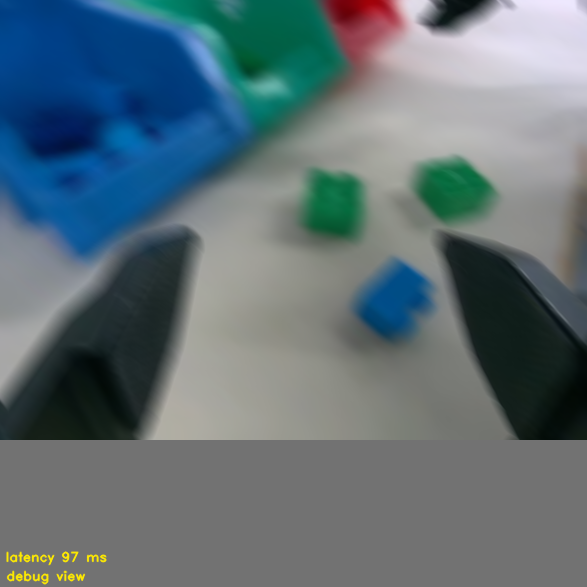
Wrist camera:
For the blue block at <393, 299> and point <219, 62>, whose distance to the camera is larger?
Point <219, 62> is further.
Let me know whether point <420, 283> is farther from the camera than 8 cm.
yes
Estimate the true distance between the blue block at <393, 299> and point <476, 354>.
Approximately 8.0 cm.
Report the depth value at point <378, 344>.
Depth: 16.3 cm.
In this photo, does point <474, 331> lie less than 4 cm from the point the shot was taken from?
no
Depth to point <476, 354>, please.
Roughly 8.4 cm.
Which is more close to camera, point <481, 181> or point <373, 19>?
Closer: point <481, 181>
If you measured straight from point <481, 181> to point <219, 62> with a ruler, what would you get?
Somewhere around 17.3 cm.
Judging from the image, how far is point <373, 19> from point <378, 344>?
Approximately 30.2 cm.
